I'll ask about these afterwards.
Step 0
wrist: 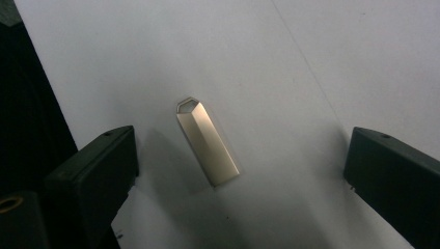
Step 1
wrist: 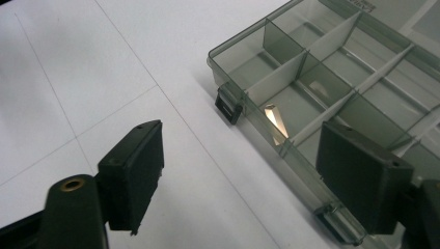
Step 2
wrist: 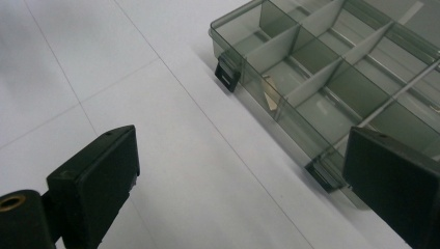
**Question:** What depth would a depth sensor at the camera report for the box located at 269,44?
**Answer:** 7.5 inches

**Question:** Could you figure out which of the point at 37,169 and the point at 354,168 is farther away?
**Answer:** The point at 37,169

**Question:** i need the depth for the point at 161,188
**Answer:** 7.3 inches

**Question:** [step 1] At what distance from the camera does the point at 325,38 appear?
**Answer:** 7.3 inches

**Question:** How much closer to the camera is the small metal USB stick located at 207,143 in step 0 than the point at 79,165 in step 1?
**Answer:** 4.1 inches

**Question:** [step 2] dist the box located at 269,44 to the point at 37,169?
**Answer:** 9.0 inches

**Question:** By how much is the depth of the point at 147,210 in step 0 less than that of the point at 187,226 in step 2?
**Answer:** 2.9 inches

